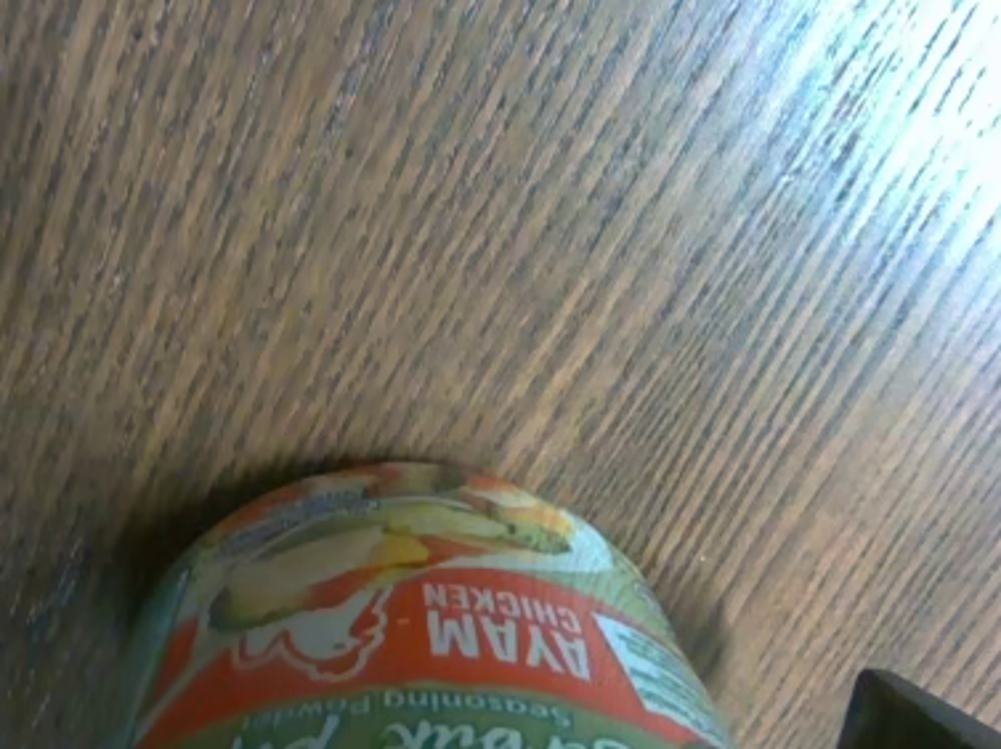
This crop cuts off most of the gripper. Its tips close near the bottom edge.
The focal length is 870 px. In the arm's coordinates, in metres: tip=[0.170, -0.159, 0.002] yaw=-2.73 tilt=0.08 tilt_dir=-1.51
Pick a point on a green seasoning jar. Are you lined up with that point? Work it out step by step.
Green seasoning jar: at (423, 713)
Spot straight below the gripper: (397, 638)
Error right in the image ≈ 0.000 m
Error up in the image ≈ 0.026 m (measured parallel to the ground, though from here the point appears below the landing spot)
Image right, in the arm's axes = (cos(yaw), sin(yaw)) = (cos(-2.73), sin(-2.73)) = (-0.916, -0.400)
Image up, in the arm's axes = (-sin(yaw), cos(yaw)) = (0.400, -0.916)
Move = error right × image right + error up × image up = 0.000 × (-0.916, -0.400) + 0.026 × (0.400, -0.916) = (0.010, -0.024) m
Target = tip + move = (0.170, -0.159) + (0.010, -0.024) = (0.180, -0.183) m
Distance to move = √(0.010² + (-0.024)²) = 0.026 m
Lined up (within 0.02 m)? 0.026 ≥ 0.02, so no
